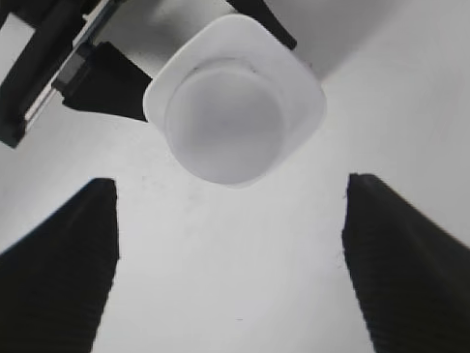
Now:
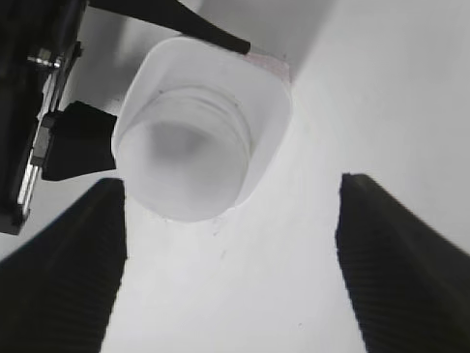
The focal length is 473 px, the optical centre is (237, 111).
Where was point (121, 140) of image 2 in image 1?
[175, 91]
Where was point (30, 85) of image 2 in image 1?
[83, 8]
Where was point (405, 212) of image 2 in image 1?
on the gripper
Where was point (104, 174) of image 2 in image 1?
[99, 122]
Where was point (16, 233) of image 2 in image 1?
[14, 146]
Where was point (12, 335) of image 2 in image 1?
on the gripper
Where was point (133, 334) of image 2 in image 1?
hidden
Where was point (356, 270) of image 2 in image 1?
on the gripper
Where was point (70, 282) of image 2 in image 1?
on the gripper
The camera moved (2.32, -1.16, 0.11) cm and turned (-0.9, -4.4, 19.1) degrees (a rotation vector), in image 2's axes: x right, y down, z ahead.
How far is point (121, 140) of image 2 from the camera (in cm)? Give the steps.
Same point in image 1: (175, 91)
Lens distortion: small
With the camera's turn undone = (175, 91) rotated by (0.9, 4.4, -19.1) degrees = (207, 99)
Shift in x = 207 - 121 = 86 px
Pixels from centre = 207 - 237 = -30 px
Depth = (focal length * move right - pixels from centre * move ahead) / shift = (473 * 2.32 - (-30) * 0.11) / 86 = (1097.36 - (-3.3)) / 86 = 1100.66 / 86 = 12.8 cm
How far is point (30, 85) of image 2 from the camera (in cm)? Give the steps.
Same point in image 1: (83, 8)
Lens distortion: small
With the camera's turn undone = (83, 8) rotated by (0.9, 4.4, -19.1) degrees = (96, 52)
Shift in x = 96 - 30 = 66 px
Pixels from centre = 96 - 237 = -141 px
Depth = (focal length * move right - pixels from centre * move ahead) / shift = (473 * 2.32 - (-141) * 0.11) / 66 = (1097.36 - (-15.51)) / 66 = 1112.87 / 66 = 16.9 cm
